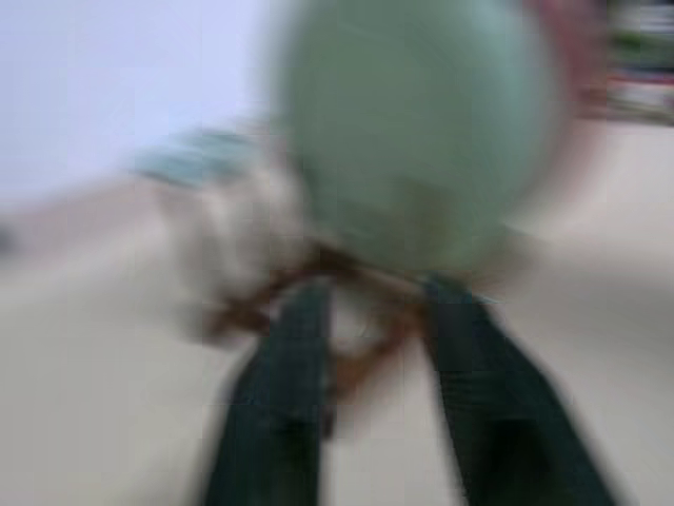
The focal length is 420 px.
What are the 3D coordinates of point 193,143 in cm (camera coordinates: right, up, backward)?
(-22.2, 17.3, -64.2)

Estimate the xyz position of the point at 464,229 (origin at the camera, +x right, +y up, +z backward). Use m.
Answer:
(0.070, 0.014, -0.224)

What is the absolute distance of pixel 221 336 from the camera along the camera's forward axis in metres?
0.27

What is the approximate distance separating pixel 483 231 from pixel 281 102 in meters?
0.16

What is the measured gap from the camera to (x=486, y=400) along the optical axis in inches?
2.51

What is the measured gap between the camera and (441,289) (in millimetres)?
87

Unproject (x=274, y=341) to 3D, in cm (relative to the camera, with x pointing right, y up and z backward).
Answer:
(-1.1, -1.5, -7.4)

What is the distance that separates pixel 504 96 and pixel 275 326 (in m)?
0.16

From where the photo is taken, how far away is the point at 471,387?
0.217 feet

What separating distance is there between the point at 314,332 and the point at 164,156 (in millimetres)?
618

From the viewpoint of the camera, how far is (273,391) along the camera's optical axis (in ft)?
0.21

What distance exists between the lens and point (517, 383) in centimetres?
6.6

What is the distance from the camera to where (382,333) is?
0.24 metres

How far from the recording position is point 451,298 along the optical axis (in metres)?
0.08

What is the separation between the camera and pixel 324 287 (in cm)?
9.3
